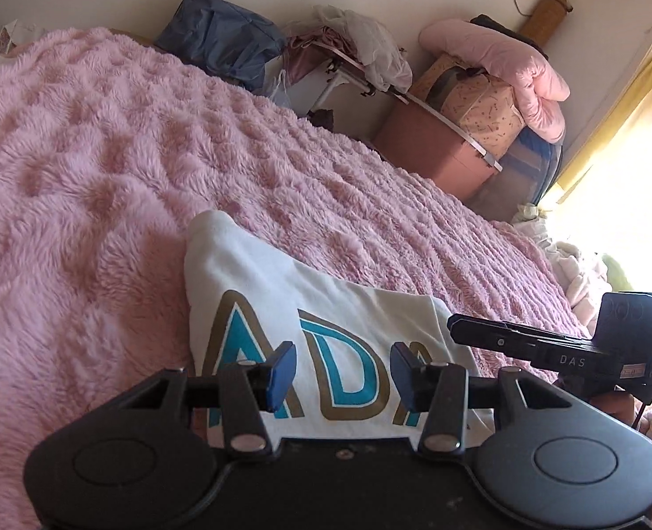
What's the camera depth reading for the spot at (167, 203)? Give it in cm. -> 26.3 centimeters
What's the camera depth reading for the spot at (389, 22)? Give it in cm. -> 134.0 centimeters
What's the camera depth reading for the spot at (440, 73)? Give it in cm. -> 135.6 centimeters
What's the camera depth reading for the spot at (606, 126)? Give it in cm. -> 115.7 centimeters
What's the camera depth reading for the spot at (470, 272)? Give it in cm. -> 59.7 centimeters
What's the camera depth reading for the spot at (361, 406)? Give it in cm. -> 21.3 centimeters
